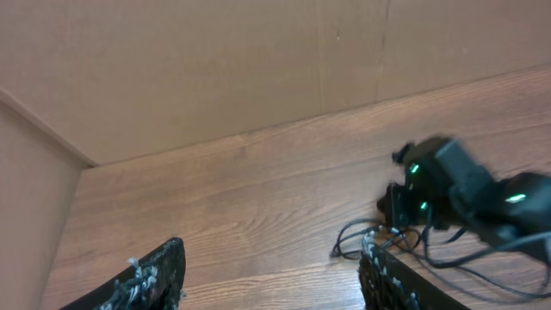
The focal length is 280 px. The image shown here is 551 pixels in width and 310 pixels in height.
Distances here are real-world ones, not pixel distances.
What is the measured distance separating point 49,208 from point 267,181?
22.65 inches

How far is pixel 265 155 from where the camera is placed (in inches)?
28.75

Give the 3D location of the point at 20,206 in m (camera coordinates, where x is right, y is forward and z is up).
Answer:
(-0.601, 0.649, -0.118)

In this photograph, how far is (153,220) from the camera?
688mm

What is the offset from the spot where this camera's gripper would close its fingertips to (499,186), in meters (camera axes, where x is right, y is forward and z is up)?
(0.252, 0.216, -0.001)

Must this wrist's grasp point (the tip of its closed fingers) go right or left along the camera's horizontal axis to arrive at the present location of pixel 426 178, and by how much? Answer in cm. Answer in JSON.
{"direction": "right", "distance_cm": 19.5}

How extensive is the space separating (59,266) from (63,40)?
0.523m

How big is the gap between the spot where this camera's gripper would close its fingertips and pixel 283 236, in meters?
0.527

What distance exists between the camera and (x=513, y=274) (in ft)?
1.589

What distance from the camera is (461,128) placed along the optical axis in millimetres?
659

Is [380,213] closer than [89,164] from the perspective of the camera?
Yes

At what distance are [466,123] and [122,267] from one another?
2.867ft

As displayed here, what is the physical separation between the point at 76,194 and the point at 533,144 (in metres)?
1.151

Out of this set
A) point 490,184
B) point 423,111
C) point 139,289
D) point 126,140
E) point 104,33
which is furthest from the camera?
point 126,140

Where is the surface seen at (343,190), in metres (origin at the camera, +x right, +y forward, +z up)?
(0.152, 0.634, -0.079)

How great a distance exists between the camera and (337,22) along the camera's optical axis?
1.826ft

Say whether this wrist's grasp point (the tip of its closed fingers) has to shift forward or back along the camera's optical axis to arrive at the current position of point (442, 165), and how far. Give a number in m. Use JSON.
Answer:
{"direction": "forward", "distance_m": 0.237}

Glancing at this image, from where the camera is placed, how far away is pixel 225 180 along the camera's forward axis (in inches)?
28.01

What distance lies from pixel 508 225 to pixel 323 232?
13.88 inches

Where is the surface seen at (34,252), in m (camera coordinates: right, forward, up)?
(-0.576, 0.660, -0.231)

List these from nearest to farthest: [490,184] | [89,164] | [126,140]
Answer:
[490,184], [126,140], [89,164]

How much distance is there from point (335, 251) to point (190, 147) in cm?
48.2

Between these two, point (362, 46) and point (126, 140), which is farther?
point (126, 140)

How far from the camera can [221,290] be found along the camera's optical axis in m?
0.567

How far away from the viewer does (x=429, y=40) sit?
0.615 m

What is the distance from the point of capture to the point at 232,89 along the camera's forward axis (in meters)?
0.663
